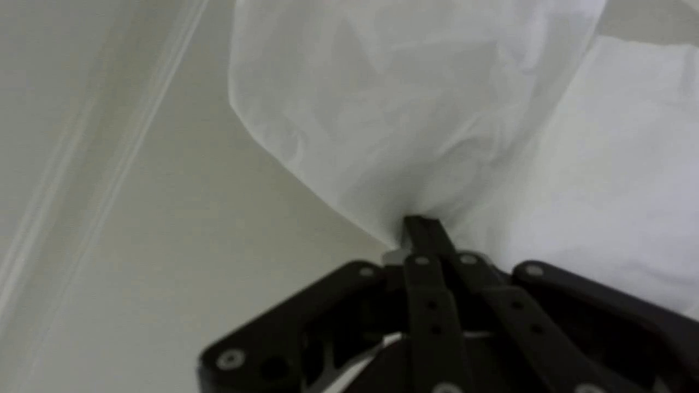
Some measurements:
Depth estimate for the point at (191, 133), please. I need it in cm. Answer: About 17.5cm
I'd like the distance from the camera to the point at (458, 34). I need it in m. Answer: About 0.164m
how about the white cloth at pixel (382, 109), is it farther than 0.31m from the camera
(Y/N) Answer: N
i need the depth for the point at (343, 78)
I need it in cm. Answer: About 17.0cm
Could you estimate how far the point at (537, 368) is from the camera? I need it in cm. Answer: About 7.7cm
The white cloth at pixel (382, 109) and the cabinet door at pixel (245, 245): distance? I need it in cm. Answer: About 8.9cm
